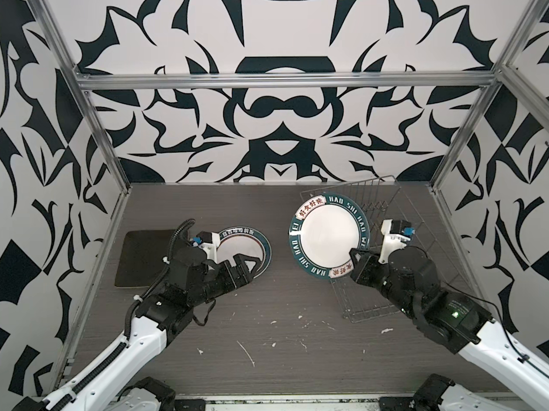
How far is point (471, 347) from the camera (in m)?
0.481
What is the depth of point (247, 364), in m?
0.837
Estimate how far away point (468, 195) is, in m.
1.106
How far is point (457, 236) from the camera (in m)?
1.162
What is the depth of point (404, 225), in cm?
63.4
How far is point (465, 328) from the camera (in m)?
0.490
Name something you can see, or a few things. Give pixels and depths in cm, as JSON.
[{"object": "dark square plate", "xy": [132, 243], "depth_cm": 104.9}]
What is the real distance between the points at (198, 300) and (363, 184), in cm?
70.1
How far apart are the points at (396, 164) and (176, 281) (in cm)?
95.9
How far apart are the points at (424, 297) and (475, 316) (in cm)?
7.5
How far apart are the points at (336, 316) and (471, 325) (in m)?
0.436
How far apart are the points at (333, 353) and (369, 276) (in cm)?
31.8
